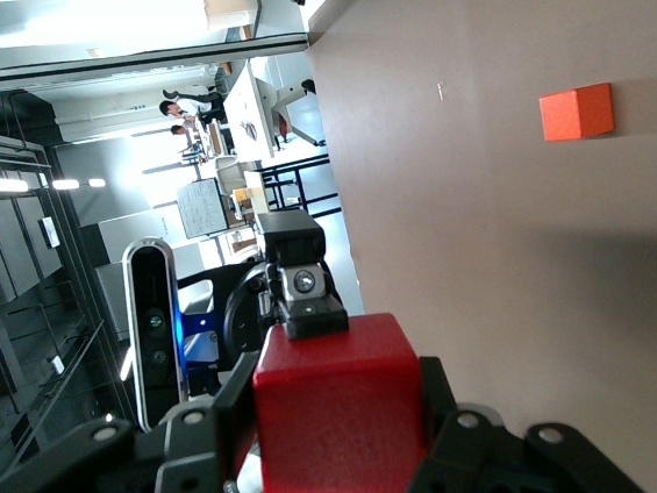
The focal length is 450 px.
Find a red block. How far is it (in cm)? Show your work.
Pixel: (579, 112)
Edge pixels: (573, 90), (582, 138)
Span in pixels = sqrt((582 - 573)^2 + (138 - 90)^2) = 49 px
Physical span: about 4.9 cm
Distance = focal length * physical span / span in pixels = 450 * 4.9 / 49 = 45.0 cm
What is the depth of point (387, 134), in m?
0.991
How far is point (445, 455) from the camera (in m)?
0.100
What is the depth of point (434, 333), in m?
1.025
